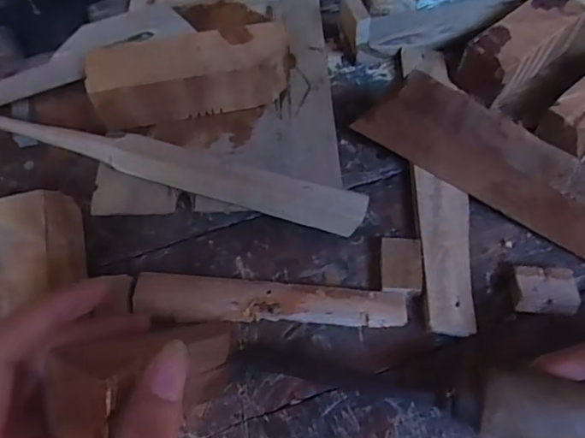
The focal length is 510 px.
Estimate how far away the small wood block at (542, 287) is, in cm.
27.9
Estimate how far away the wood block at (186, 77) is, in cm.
32.6
